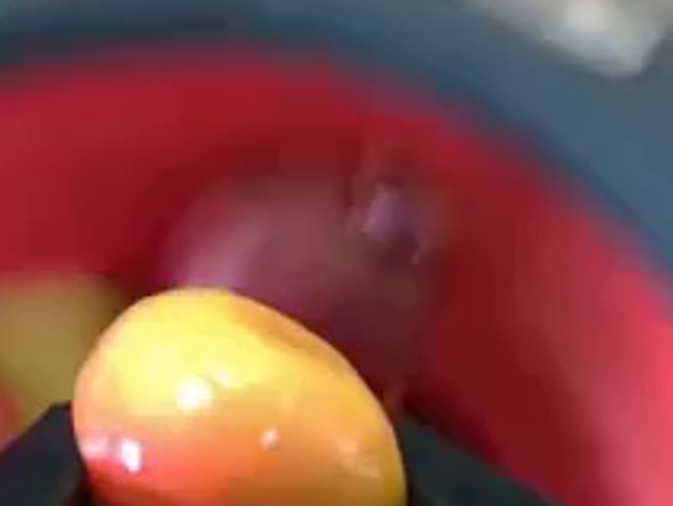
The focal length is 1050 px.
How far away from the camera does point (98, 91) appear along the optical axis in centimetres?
16.6

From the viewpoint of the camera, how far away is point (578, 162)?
0.536 feet

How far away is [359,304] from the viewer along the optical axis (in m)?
0.16

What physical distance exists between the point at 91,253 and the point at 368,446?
0.10 meters

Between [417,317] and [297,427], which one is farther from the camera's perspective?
[417,317]

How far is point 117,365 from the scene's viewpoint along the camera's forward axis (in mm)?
93

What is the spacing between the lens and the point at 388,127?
16.9 cm

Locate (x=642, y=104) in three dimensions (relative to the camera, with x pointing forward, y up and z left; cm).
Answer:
(16.4, 2.1, -4.3)

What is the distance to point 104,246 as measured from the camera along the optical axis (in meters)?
0.17

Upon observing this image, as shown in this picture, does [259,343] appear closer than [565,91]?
Yes

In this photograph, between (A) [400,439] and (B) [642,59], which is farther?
(B) [642,59]

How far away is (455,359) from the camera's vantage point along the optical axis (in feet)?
0.63

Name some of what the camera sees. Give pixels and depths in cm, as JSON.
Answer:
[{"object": "red blush", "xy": [239, 462], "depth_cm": 8.6}]

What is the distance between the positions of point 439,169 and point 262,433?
9.2cm

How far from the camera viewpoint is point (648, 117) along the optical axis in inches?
6.43

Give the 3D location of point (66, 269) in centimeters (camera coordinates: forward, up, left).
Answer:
(17.4, -0.3, 4.6)

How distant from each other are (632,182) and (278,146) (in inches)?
2.06

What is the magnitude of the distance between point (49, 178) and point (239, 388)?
94mm
